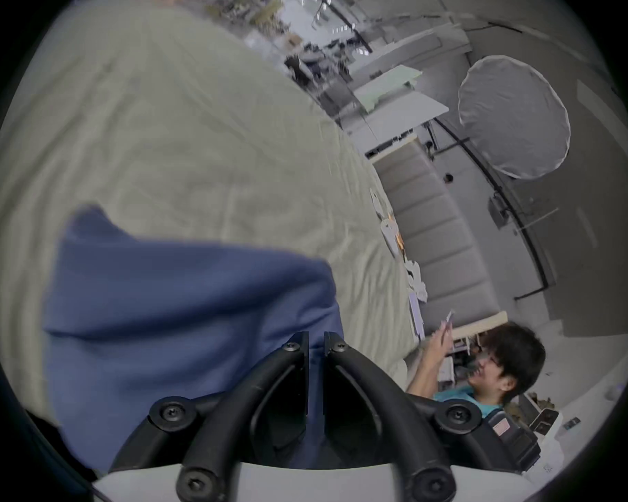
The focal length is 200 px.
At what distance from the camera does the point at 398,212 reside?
97.5cm

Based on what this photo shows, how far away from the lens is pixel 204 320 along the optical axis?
0.113 m

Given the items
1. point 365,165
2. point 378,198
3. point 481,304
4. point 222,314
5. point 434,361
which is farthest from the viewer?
point 365,165

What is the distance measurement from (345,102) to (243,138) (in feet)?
18.062

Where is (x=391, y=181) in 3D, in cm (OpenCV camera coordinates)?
(46.0, -41.3, 105.6)

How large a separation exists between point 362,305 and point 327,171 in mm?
346

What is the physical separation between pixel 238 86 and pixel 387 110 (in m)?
3.588

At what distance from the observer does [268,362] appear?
75mm

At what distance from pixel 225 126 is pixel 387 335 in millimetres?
512

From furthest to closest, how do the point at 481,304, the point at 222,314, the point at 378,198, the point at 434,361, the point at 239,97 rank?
the point at 378,198, the point at 481,304, the point at 434,361, the point at 239,97, the point at 222,314

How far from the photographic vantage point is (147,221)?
0.399 feet

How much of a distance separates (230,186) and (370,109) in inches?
158.29

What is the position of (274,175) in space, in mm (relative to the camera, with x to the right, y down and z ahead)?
(-62, -119, 291)

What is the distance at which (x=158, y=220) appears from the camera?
0.428 feet

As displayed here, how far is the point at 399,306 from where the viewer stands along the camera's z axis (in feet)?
1.811

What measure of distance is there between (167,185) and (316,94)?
4.494 m

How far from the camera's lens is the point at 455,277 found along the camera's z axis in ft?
2.292

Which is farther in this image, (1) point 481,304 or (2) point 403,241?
(2) point 403,241

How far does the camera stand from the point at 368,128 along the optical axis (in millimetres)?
2884

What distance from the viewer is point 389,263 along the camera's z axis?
0.620 metres

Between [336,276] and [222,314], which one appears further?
[336,276]

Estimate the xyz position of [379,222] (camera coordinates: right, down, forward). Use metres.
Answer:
(0.252, -0.108, 0.720)

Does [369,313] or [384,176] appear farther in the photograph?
[384,176]
